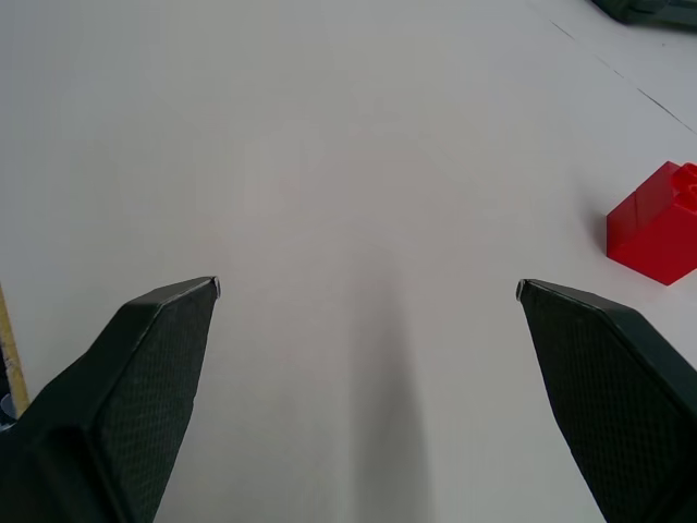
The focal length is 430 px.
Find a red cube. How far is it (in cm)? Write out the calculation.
Location: (656, 227)
Edge pixels: (651, 174), (651, 278)
Apparent size = 278 − 174 = 104 px
True size ≈ 4.8 cm
Depth = focal length × true size / apparent size = 430 × 4.8 / 104 = 19.8 cm
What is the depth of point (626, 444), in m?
0.063
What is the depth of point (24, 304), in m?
0.131
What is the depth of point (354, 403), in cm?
13.5
